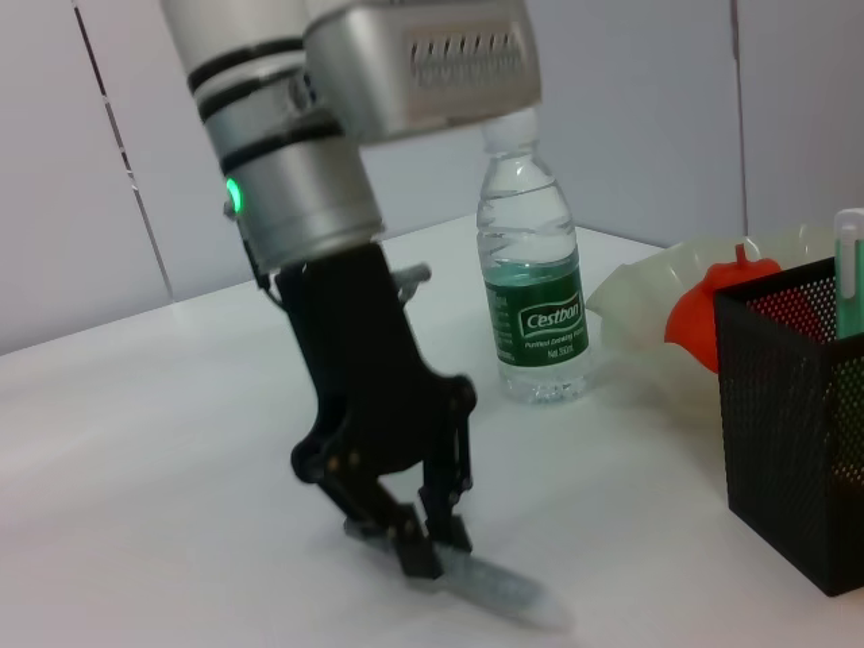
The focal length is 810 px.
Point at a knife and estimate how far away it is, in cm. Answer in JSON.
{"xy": [496, 590], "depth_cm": 34.6}
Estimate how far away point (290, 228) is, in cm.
31.5
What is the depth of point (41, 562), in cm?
45.6
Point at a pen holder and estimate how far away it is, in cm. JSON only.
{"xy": [798, 404], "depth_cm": 30.8}
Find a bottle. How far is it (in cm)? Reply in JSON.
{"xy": [533, 290], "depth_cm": 48.1}
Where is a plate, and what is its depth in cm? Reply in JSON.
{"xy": [645, 300], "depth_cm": 54.3}
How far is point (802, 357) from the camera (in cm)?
29.7
